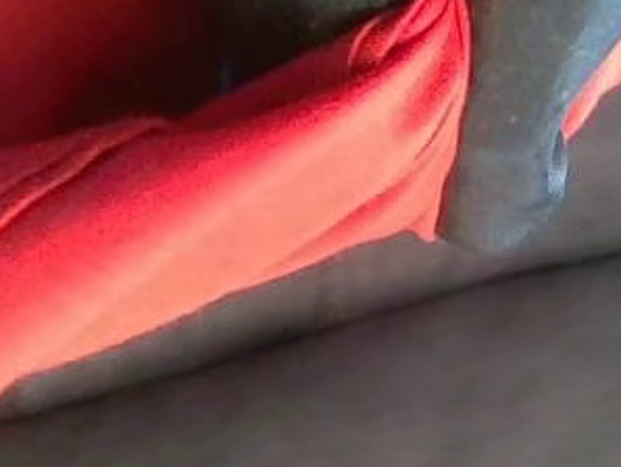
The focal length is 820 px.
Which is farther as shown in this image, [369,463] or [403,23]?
[369,463]

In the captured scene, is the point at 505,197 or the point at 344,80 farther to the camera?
the point at 505,197

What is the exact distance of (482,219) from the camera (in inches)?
3.52

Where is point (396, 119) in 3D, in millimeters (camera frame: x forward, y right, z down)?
(61, 6, -9)

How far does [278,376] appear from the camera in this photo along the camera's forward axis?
1.496 ft

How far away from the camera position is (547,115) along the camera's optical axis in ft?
0.222

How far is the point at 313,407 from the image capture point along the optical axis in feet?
1.446

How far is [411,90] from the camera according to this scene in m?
0.061

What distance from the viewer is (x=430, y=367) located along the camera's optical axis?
447 millimetres

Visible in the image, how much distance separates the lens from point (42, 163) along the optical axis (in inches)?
2.38

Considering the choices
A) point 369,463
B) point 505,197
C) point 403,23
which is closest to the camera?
point 403,23

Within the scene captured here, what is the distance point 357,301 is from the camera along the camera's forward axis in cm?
47.7

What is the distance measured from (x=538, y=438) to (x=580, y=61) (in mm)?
394

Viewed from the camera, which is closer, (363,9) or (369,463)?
(363,9)

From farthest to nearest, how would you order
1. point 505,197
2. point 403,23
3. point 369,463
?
point 369,463 > point 505,197 > point 403,23

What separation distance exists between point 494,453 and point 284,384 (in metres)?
0.118

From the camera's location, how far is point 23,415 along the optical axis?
46.5 cm

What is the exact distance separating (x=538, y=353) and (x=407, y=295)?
0.267 feet

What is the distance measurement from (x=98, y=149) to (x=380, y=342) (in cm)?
40.8

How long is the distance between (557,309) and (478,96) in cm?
42.1

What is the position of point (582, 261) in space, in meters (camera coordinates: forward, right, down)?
(0.488, 0.163, 0.017)

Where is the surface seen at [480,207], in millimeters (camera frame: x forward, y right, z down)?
(86, 18, -3)
